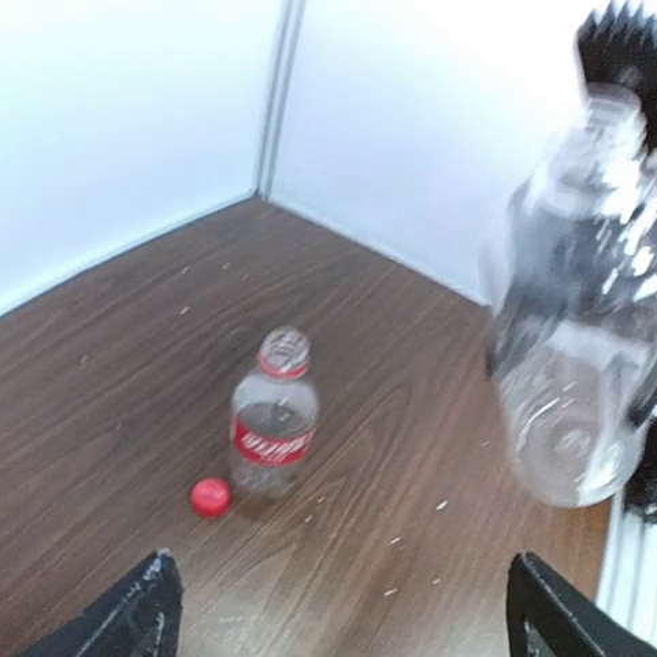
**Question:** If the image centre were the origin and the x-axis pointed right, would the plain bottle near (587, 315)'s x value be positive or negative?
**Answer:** positive

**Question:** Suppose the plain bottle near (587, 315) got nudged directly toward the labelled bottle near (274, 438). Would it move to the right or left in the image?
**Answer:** left

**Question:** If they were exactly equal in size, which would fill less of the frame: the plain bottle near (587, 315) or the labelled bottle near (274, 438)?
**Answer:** the labelled bottle

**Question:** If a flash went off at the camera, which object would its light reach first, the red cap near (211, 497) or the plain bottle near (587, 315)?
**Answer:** the plain bottle

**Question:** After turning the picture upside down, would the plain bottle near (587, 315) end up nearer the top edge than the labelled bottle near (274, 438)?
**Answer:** no

